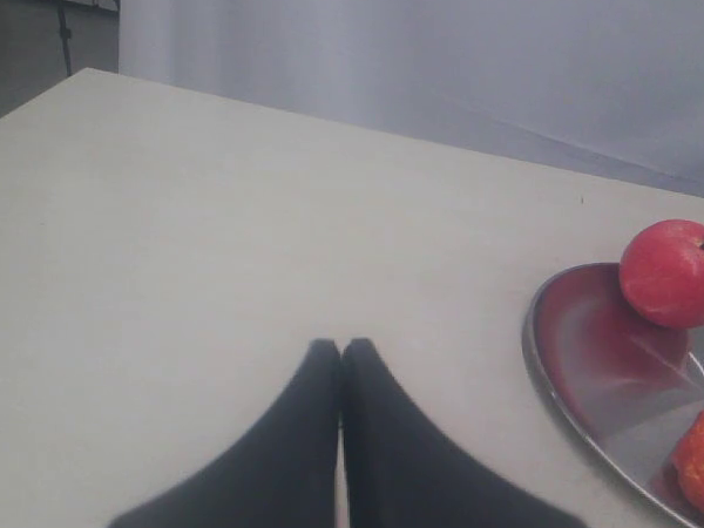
The surface at x=453, y=194 is at a depth of 574mm.
A string stretched from the surface at x=283, y=7 to the surface at x=682, y=401 would measure 783mm.
The distance between the lens and the surface at x=304, y=108 is 980mm.
